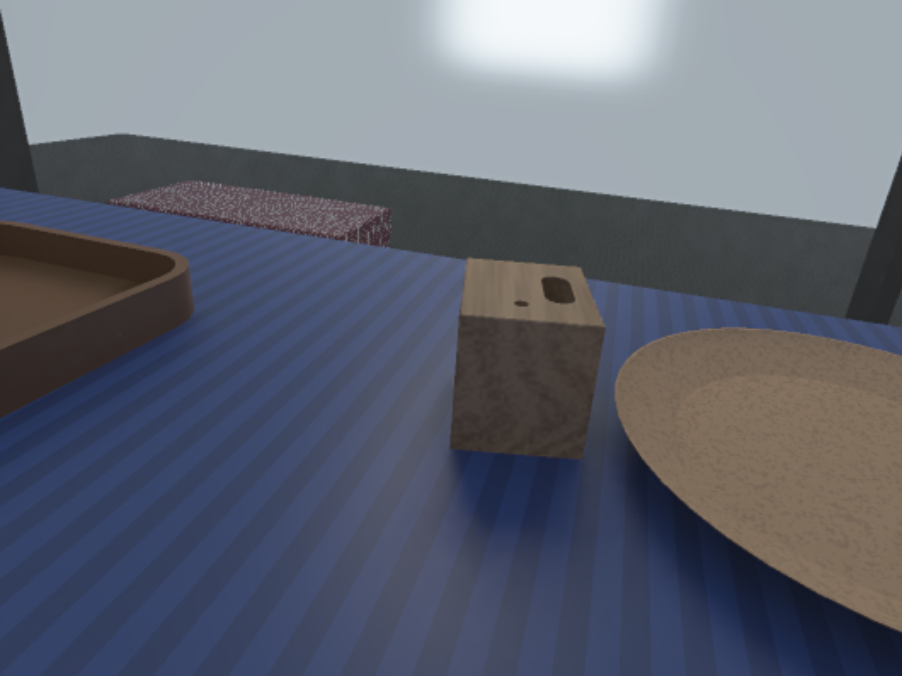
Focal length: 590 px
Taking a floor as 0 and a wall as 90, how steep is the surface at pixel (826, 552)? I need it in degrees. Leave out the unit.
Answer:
0
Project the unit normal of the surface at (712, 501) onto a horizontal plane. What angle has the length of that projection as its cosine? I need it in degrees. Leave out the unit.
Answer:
68
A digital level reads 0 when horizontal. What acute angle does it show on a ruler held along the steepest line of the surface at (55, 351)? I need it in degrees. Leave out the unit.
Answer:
90
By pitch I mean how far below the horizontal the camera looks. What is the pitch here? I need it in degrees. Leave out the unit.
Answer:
26
